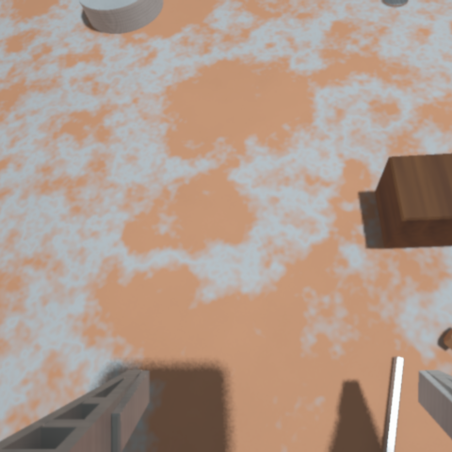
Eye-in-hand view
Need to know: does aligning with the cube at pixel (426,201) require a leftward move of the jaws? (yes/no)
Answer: No
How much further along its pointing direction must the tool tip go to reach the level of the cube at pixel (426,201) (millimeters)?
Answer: Approximately 49 millimeters
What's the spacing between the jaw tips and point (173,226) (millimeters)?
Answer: Approximately 117 millimeters
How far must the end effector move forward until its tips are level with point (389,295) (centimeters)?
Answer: Approximately 6.5 centimeters
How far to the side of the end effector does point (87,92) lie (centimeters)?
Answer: 12.6 centimeters left
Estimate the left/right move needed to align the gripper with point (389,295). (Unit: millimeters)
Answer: 57 millimeters right
